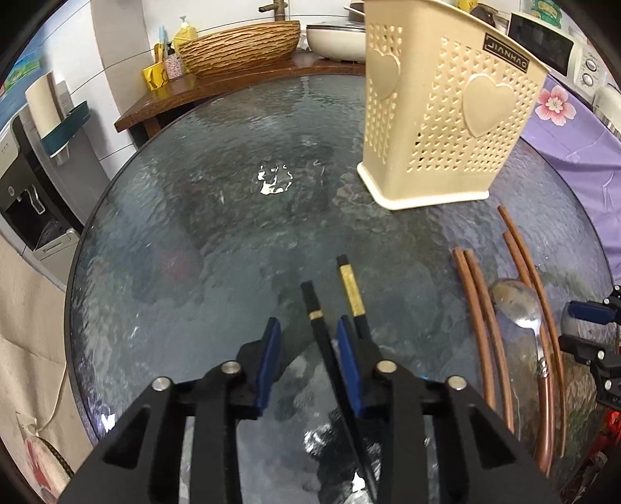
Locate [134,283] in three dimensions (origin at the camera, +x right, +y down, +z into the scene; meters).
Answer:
(-0.141, 0.017, 0.152)

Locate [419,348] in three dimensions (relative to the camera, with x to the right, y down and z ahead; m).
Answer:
(0.064, 0.051, 0.123)

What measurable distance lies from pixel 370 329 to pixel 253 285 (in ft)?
0.25

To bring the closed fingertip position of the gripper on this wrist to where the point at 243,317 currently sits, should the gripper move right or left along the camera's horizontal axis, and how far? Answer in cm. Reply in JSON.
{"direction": "left", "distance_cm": 4.0}

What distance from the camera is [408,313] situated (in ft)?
0.44

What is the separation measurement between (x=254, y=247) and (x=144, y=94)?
2.999ft

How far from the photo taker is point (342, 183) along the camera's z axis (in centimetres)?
19.8

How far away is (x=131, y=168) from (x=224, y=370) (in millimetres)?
331

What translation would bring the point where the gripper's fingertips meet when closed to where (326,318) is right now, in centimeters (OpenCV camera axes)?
(1.0, -0.2, 0.5)

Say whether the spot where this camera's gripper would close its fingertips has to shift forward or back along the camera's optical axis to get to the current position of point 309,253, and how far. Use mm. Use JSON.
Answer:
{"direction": "forward", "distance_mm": 30}

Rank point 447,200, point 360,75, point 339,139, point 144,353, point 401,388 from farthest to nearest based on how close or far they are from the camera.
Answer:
point 360,75 > point 339,139 > point 447,200 > point 144,353 > point 401,388

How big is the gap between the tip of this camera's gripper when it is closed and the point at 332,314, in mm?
15

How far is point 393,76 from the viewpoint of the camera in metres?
0.10

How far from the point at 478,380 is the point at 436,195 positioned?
0.15m

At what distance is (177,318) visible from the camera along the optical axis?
137 mm

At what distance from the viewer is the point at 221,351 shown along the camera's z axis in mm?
126

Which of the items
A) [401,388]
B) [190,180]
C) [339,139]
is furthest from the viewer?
[339,139]

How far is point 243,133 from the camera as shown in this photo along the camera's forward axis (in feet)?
0.86

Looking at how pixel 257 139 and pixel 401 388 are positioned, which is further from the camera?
pixel 257 139

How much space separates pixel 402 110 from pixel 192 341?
187 mm

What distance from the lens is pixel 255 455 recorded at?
94mm

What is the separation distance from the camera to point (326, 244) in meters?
0.16

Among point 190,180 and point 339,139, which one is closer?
point 190,180

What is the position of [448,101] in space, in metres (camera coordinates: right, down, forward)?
(0.081, -0.094, 0.098)

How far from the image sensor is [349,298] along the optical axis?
137 mm

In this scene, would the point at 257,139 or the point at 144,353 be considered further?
the point at 257,139

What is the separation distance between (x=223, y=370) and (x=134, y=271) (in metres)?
0.14
